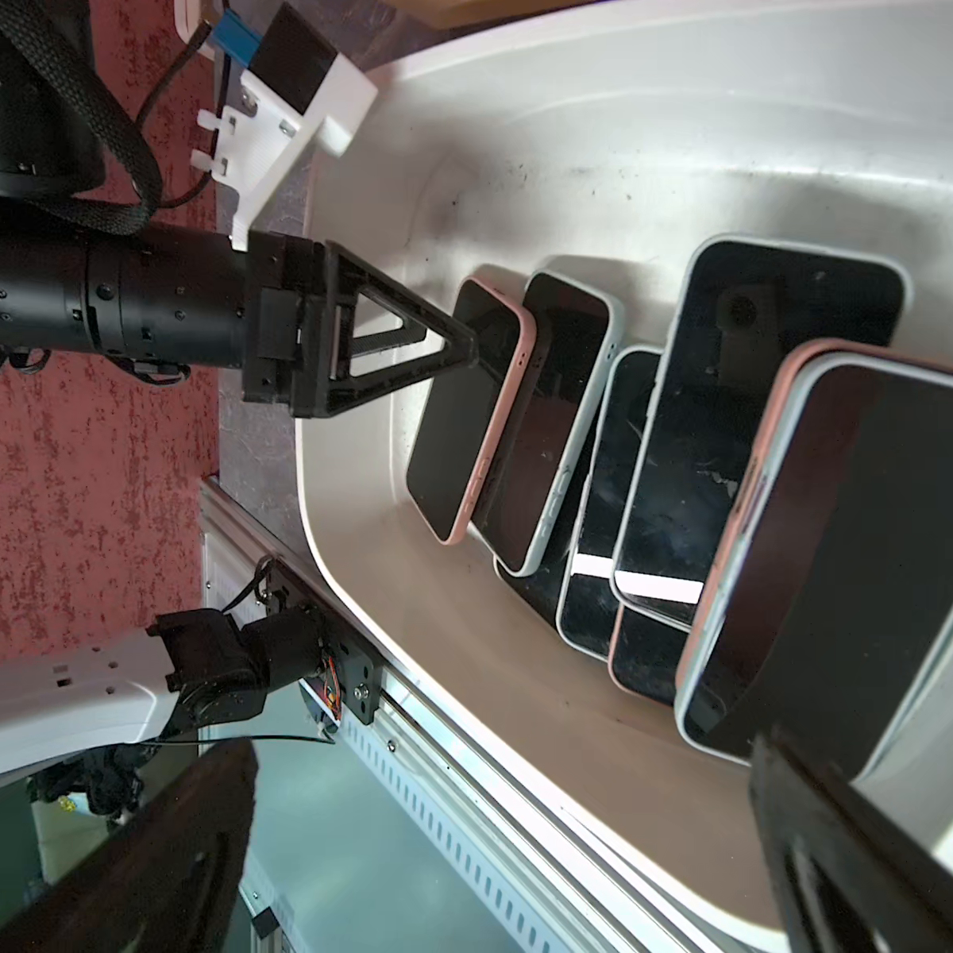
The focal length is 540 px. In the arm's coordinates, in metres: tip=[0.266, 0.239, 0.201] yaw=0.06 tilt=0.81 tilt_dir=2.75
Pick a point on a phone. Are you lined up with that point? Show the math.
Phone: pixel (555, 411)
Going straight down, the gripper lands at: (771, 568)
Error right in the picture ~ -0.116 m
Error up in the picture ~ 0.050 m
Picture right, in the arm's axes = (cos(yaw), sin(yaw)) = (cos(0.06), sin(0.06)) = (0.998, 0.060)
Picture up, in the arm's axes = (-sin(yaw), cos(yaw)) = (-0.060, 0.998)
Move = error right * picture right + error up * picture up = -0.116 * (0.998, 0.060) + 0.050 * (-0.060, 0.998) = (-0.119, 0.043) m
Goal = tip + move = (0.266, 0.239) + (-0.119, 0.043) = (0.147, 0.282) m
Length of the move = sqrt((-0.119)**2 + 0.043**2) = 0.127 m
Lined up (within 0.02 m)? 0.127 >= 0.02, so no
